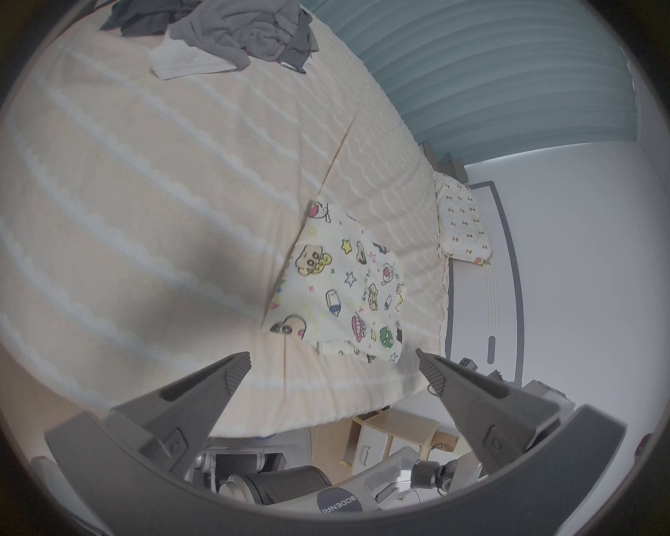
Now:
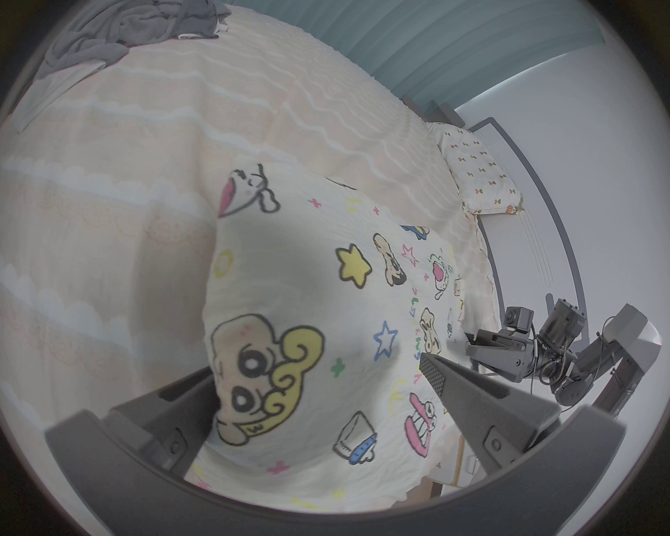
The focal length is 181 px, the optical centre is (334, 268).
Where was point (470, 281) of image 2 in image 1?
[419, 298]
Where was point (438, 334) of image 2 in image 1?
[377, 301]
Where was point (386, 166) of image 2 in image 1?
[379, 207]
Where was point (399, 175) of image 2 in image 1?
[387, 214]
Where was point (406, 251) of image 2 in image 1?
[371, 255]
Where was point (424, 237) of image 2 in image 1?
[384, 252]
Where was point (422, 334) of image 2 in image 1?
[368, 293]
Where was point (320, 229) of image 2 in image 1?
[341, 233]
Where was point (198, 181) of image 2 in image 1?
[297, 196]
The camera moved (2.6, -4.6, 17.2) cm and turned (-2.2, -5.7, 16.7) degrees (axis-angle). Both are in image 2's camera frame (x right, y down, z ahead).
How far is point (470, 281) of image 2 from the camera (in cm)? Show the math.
Same point in image 1: (419, 298)
Lens distortion: too large to triangulate
Depth by eye ≈ 39.5 cm
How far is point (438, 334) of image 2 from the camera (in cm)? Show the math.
Same point in image 1: (377, 301)
Lens distortion: too large to triangulate
Depth by eye ≈ 16.4 cm
